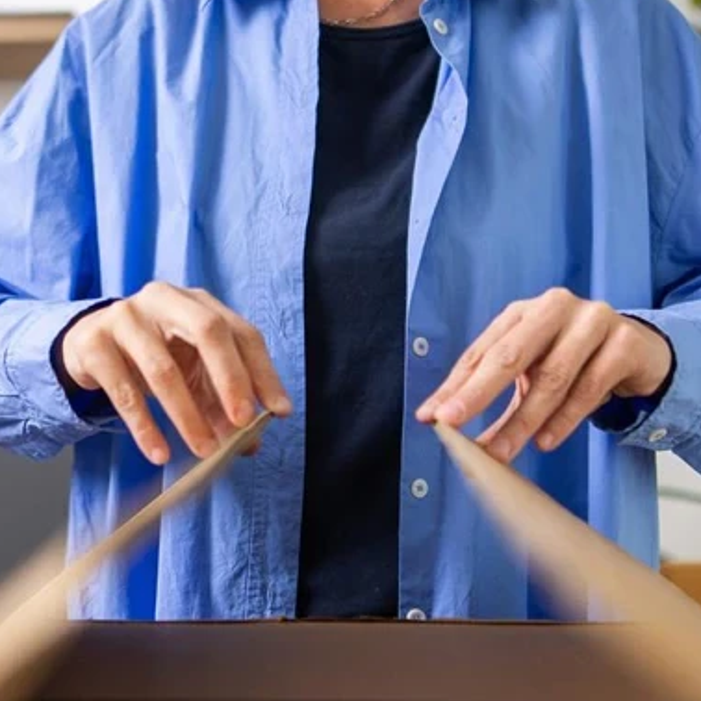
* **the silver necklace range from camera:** 1128 mm
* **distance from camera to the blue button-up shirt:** 1053 mm
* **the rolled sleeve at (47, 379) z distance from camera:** 928 mm
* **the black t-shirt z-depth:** 1068 mm
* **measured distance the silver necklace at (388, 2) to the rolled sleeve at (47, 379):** 411 mm
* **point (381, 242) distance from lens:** 1063 mm
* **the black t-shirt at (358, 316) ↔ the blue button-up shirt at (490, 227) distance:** 108 mm
